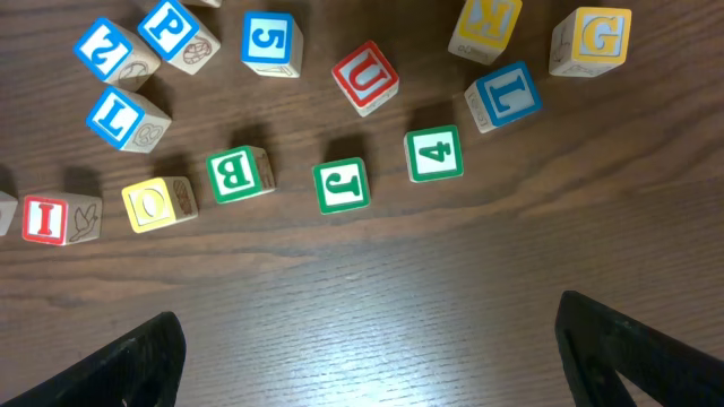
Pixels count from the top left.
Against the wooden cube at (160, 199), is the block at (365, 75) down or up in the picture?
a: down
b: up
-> b: up
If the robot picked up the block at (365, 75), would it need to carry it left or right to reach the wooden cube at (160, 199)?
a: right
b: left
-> b: left
